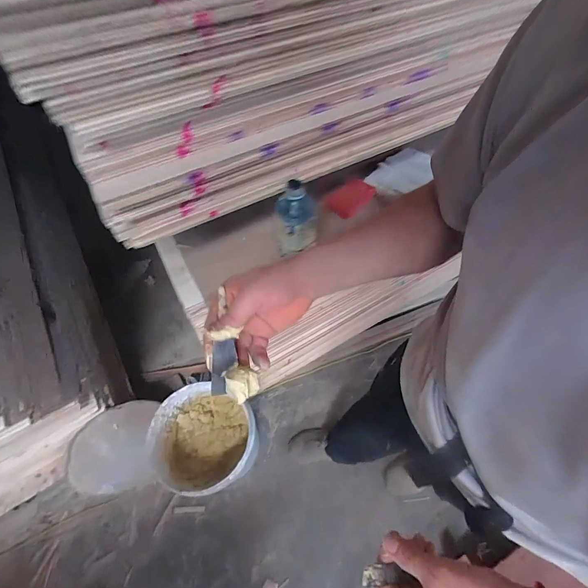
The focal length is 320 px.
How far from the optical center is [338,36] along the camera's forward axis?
399 mm

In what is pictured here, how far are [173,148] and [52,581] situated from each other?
1.46m

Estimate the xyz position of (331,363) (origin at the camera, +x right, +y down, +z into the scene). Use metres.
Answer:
(0.167, 0.306, 1.415)

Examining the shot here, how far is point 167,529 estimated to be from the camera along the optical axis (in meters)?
1.15

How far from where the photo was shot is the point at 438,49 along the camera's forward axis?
49.0cm

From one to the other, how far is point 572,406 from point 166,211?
0.49 metres

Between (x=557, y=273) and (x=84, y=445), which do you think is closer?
(x=557, y=273)

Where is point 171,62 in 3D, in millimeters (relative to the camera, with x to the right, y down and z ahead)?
(-128, -242, 337)

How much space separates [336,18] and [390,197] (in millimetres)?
433

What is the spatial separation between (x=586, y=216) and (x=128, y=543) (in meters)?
1.51

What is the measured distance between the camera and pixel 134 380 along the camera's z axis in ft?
4.54

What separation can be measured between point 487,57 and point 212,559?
5.018ft

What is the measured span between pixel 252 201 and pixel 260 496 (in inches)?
39.37

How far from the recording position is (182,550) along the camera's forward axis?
1115mm

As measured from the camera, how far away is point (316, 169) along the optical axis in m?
0.56

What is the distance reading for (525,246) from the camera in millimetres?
206

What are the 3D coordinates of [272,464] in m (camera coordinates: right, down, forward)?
(-0.076, 0.626, 1.183)

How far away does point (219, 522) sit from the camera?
1147 mm

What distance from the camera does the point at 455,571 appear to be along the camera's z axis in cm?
30.5

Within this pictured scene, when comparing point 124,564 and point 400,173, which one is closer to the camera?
point 400,173

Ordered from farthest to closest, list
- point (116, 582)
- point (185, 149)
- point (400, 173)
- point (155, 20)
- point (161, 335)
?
point (161, 335), point (116, 582), point (400, 173), point (185, 149), point (155, 20)

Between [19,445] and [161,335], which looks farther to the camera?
[161,335]

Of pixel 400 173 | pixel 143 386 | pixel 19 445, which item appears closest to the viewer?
pixel 400 173
